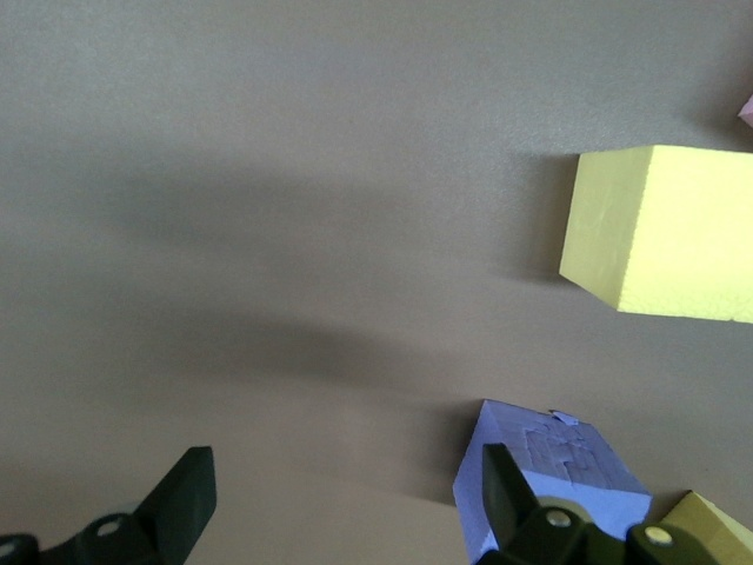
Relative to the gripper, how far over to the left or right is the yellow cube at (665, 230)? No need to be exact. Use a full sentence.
To be in line with the yellow cube at (665, 230), the fingertips should slide 112 millimetres right.
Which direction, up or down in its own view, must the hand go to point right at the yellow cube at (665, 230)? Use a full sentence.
Per the wrist feed, pointing the jaws at the yellow cube at (665, 230) needs a move up.
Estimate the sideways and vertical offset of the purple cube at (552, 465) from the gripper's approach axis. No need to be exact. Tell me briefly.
You'd move 88 millimetres right and 25 millimetres down.
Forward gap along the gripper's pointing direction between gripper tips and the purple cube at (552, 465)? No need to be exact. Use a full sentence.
The forward distance from the fingertips along the tool axis to the purple cube at (552, 465) is 33 millimetres.
